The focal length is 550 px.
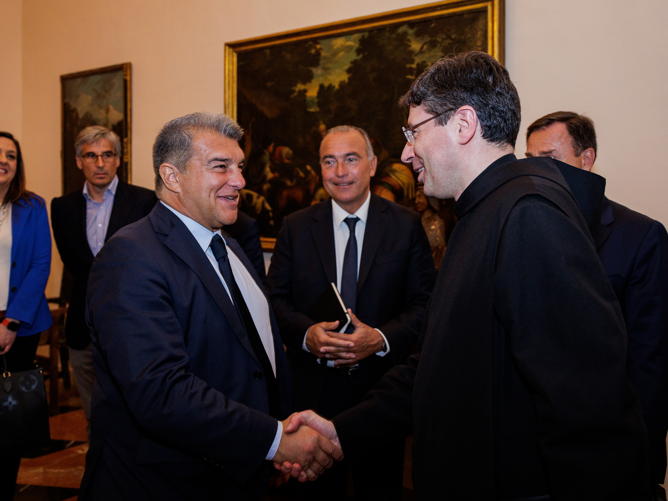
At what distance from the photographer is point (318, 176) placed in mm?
4429

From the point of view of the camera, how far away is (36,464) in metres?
4.02

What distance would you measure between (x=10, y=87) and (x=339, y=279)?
5775 mm

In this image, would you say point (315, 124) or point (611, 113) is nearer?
point (611, 113)

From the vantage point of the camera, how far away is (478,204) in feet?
4.81

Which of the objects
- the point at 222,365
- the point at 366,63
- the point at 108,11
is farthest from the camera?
the point at 108,11

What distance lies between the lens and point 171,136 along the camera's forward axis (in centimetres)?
204

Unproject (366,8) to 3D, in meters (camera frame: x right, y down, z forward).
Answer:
(0.25, -1.85, 4.18)

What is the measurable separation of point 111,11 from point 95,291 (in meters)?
5.10

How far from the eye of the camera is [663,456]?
2.18m

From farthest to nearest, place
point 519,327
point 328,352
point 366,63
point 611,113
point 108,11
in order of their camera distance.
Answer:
point 108,11 > point 366,63 > point 611,113 > point 328,352 > point 519,327

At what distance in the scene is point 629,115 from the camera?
327 cm

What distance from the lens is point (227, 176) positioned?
2.05m

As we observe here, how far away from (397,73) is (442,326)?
119 inches

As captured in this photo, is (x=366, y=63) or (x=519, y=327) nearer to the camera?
(x=519, y=327)

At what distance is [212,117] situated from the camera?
6.83ft

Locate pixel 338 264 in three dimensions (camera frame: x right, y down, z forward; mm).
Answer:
(22, 78, 3000)

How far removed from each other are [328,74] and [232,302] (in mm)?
2894

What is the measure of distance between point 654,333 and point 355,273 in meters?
1.39

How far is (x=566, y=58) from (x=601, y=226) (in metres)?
1.65

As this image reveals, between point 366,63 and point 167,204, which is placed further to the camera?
point 366,63

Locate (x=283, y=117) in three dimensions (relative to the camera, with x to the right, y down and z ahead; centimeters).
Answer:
(-43, -112, 459)

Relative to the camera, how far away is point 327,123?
436 centimetres
